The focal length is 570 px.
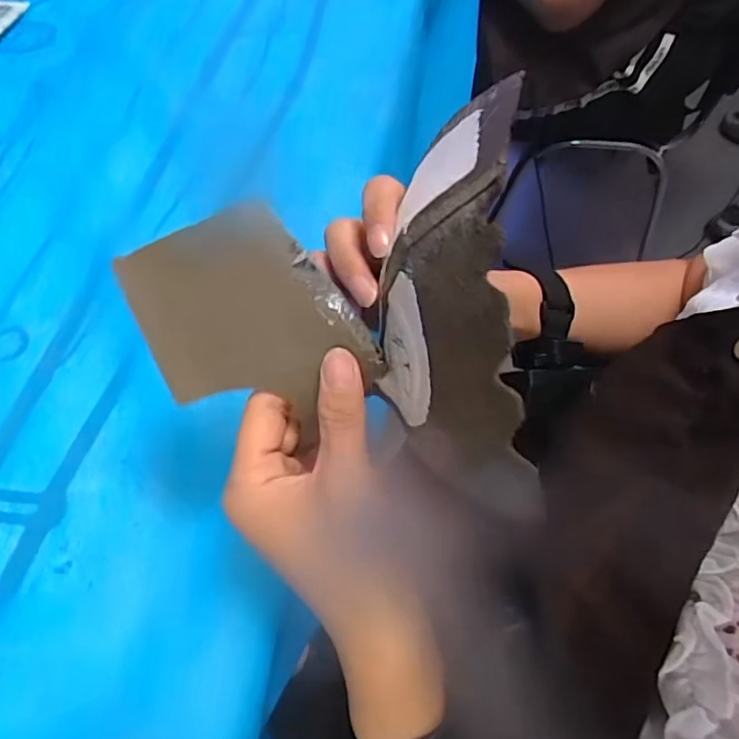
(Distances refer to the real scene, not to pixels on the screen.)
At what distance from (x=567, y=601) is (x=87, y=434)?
292 mm

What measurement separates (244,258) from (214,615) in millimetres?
186

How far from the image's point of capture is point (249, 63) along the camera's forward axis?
561 millimetres

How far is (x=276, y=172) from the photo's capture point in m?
0.494

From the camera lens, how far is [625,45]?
79.1 cm

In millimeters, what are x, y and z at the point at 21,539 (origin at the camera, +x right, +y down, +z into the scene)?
(-198, 97, 322)

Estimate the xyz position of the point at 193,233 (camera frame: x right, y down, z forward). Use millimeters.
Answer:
(-78, -60, 251)

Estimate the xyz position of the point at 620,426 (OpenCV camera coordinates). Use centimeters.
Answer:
(13.0, 3.0, 29.4)

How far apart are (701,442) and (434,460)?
0.120m

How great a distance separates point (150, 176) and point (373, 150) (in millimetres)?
198

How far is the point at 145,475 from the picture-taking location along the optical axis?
1.118 feet

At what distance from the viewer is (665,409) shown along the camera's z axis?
0.901 feet

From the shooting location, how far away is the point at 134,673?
0.913 feet

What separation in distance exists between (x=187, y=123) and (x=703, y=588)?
1.730 ft

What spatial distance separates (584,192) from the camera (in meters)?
1.397

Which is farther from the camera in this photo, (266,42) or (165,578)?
(266,42)

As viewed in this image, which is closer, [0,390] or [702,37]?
[0,390]

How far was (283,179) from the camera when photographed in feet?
1.605

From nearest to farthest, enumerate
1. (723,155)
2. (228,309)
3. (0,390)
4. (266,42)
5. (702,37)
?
(228,309)
(0,390)
(266,42)
(702,37)
(723,155)

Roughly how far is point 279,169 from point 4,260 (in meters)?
0.230

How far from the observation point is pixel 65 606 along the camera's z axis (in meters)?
0.300

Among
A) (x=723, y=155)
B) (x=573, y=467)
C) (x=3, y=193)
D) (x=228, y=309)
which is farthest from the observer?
(x=723, y=155)

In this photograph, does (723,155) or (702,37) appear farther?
(723,155)
